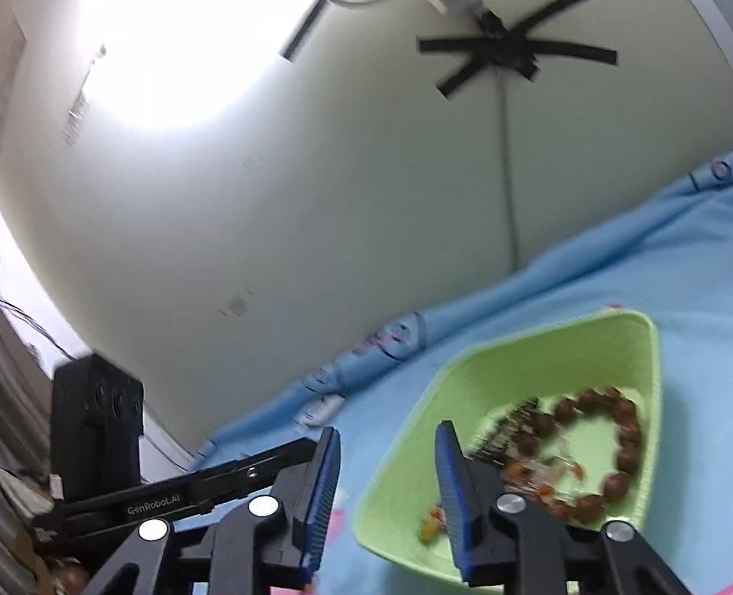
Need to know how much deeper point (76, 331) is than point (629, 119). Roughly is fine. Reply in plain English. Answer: Roughly 50 centimetres farther from the camera.
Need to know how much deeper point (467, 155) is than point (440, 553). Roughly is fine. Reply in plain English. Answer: Roughly 17 centimetres farther from the camera.
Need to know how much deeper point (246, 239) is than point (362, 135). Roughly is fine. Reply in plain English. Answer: Roughly 11 centimetres farther from the camera.
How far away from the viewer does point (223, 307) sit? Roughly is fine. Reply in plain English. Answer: 57 centimetres.
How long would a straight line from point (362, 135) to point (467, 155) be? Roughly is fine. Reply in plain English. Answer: I'd say 12 centimetres.
